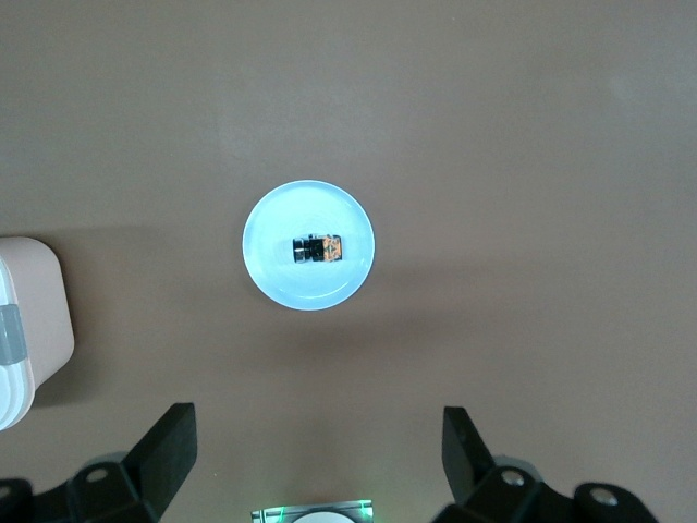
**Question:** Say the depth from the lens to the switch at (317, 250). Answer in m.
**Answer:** The switch at (317, 250) lies at roughly 0.591 meters from the camera.

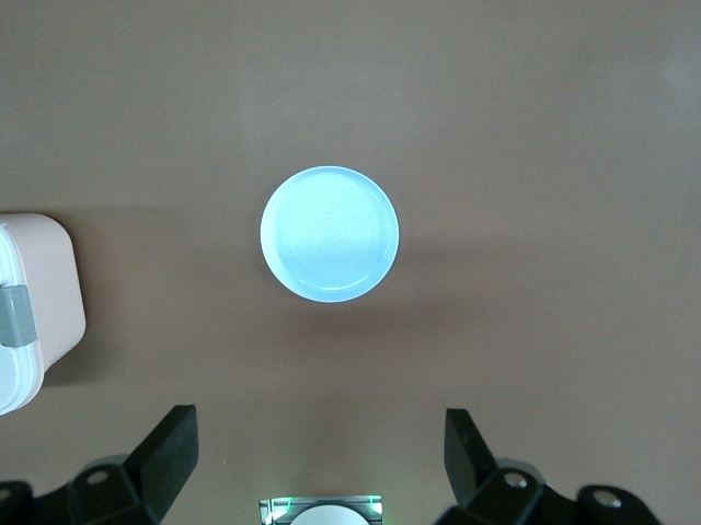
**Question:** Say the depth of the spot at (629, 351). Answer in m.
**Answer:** The spot at (629, 351) lies at roughly 0.635 meters from the camera.

